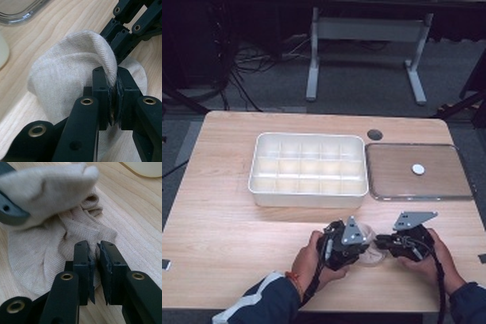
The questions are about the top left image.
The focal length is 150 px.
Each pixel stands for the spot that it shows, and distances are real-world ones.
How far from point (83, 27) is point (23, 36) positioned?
0.076m

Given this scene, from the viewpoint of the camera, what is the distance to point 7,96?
0.493ft

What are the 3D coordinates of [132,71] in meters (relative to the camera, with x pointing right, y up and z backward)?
(0.050, 0.010, -0.138)

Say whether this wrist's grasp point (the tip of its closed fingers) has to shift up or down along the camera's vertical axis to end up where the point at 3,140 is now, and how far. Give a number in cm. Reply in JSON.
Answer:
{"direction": "down", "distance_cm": 4.3}

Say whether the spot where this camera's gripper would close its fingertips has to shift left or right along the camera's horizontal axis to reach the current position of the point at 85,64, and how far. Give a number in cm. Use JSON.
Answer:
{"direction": "left", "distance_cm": 2.1}

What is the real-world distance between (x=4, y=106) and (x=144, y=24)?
143 mm

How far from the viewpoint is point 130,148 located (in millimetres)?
116

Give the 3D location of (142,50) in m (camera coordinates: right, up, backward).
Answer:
(0.073, 0.036, -0.165)

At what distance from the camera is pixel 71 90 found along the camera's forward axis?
0.100m

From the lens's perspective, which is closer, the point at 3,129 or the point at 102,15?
the point at 3,129

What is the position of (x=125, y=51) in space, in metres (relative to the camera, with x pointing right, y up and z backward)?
(0.041, 0.027, -0.128)

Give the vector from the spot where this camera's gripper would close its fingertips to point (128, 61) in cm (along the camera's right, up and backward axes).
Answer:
(2.6, 2.6, -3.7)

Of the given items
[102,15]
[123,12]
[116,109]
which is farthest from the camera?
[102,15]

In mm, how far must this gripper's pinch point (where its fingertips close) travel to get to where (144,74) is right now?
53

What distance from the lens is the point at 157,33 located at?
0.112 m

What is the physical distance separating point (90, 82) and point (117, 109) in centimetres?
2.7

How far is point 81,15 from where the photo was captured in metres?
0.205

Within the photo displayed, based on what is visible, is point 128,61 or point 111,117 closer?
point 111,117

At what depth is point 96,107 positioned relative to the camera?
0.068 meters

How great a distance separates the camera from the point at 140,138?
0.220 ft

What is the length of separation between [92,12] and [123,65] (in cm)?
10.7

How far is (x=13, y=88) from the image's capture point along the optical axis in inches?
6.07

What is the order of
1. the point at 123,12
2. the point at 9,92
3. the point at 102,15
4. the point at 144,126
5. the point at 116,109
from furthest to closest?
the point at 102,15, the point at 9,92, the point at 123,12, the point at 116,109, the point at 144,126

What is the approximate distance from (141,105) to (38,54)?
0.139 meters

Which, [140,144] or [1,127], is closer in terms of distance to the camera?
[140,144]

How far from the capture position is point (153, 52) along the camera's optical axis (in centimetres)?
16.2
